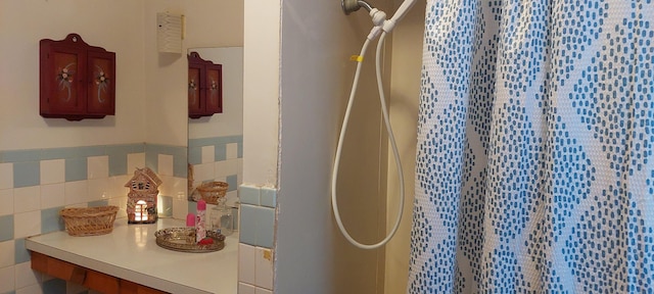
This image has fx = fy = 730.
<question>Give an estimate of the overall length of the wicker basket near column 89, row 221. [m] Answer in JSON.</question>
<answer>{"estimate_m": 0.20}</answer>
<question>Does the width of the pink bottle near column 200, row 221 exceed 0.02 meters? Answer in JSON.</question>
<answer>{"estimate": true}</answer>
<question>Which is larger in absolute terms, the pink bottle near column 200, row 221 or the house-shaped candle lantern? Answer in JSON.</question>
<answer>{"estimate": "house-shaped candle lantern"}</answer>
